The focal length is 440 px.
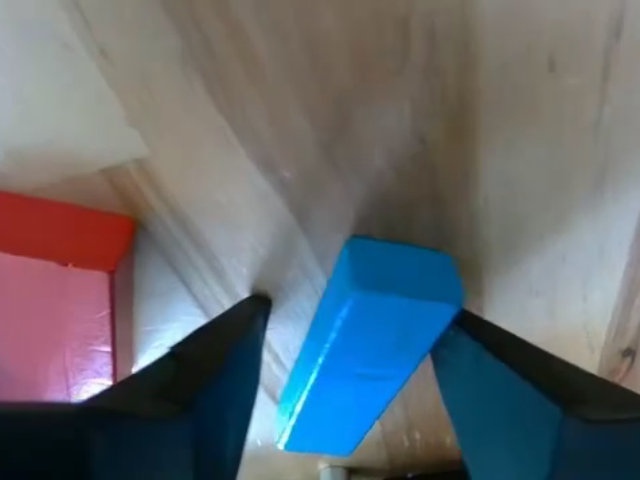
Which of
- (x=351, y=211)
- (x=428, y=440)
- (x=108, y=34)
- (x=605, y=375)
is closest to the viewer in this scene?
(x=108, y=34)

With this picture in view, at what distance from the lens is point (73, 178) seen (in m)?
0.077

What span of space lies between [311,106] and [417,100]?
0.056 ft

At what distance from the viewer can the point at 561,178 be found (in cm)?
8.2

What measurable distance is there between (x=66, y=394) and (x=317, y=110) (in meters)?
0.089

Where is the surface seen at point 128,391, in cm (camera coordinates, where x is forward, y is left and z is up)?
(6.1, 2.7, -2.1)

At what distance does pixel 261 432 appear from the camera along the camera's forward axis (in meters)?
0.151

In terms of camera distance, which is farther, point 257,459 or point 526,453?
point 257,459

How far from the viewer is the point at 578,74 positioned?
0.069 meters

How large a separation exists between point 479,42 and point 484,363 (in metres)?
0.053

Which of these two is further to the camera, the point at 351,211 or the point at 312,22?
the point at 351,211

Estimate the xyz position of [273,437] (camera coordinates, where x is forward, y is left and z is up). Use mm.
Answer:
(154, 17, -71)

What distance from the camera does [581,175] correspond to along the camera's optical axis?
82 millimetres

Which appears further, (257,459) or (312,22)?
(257,459)

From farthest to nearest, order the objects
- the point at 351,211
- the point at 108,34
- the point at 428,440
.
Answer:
the point at 428,440 → the point at 351,211 → the point at 108,34

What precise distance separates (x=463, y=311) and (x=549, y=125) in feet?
0.138

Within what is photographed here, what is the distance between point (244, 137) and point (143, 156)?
0.060ft

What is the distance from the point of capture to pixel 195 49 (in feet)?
0.208

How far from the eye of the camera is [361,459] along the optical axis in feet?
0.568

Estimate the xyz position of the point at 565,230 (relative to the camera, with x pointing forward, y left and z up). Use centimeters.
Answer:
(9.2, -5.1, 0.2)

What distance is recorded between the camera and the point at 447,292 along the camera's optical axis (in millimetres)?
83

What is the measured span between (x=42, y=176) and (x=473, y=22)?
0.249 ft

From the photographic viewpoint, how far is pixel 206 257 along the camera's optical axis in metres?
0.092
